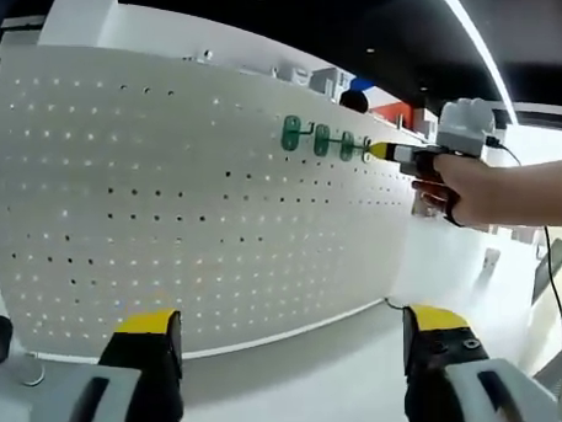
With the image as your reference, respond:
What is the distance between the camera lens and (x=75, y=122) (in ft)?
0.60

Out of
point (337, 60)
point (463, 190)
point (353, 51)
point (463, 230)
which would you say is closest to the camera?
point (463, 190)

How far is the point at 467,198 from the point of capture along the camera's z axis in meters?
0.25

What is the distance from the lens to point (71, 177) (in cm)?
19.4

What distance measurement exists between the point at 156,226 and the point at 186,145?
0.09 m

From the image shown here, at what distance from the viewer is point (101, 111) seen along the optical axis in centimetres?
19.5

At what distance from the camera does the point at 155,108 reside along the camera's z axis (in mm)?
224

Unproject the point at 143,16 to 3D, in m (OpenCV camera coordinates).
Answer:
(-1.495, -2.000, 1.883)

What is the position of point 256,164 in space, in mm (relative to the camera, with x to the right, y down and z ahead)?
(-29, -54, 301)

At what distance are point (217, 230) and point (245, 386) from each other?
20.7cm

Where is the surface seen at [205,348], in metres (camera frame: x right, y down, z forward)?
(-0.107, 0.198, 0.325)

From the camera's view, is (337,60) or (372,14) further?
(337,60)

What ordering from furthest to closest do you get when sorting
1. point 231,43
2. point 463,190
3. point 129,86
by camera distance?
point 231,43
point 463,190
point 129,86

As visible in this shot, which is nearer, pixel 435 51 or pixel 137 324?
pixel 137 324

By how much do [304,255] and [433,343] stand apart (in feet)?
1.00

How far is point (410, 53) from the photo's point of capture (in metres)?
2.68

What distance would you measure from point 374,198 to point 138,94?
0.39 meters

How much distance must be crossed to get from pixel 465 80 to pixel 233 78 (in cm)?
441.9

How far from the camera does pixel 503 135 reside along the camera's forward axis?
11.657ft

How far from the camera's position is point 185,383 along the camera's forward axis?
0.859 feet

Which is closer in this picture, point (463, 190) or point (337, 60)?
point (463, 190)

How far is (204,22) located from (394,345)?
10.348 feet

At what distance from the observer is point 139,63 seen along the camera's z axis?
0.657ft
